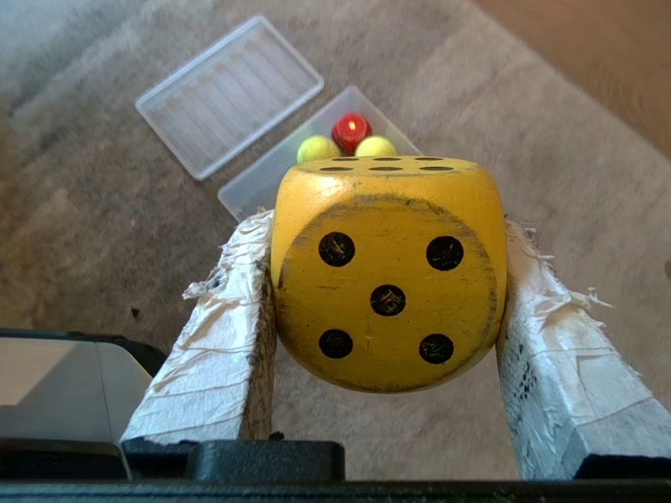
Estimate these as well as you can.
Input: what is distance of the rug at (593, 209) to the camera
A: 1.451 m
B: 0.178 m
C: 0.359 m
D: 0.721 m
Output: D
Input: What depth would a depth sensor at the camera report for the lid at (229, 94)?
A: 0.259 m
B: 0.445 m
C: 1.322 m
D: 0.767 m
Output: D
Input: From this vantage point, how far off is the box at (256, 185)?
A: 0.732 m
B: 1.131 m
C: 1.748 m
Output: A
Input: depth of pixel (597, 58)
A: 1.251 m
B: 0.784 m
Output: B
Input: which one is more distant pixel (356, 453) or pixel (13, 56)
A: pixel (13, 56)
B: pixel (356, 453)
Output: A
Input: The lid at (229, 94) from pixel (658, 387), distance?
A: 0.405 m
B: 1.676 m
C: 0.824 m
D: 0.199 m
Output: C
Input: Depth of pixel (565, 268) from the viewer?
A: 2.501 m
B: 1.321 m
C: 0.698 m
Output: C
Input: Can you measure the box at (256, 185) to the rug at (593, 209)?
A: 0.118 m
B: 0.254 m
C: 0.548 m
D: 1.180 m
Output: C
